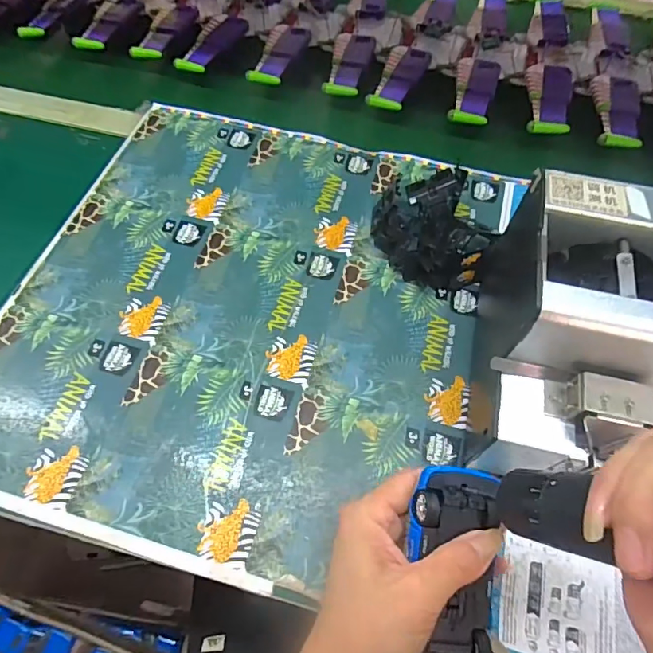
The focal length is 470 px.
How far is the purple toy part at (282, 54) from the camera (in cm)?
58.4
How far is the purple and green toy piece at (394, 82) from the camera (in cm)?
57.0
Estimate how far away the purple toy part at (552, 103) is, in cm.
54.8
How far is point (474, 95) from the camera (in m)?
0.554
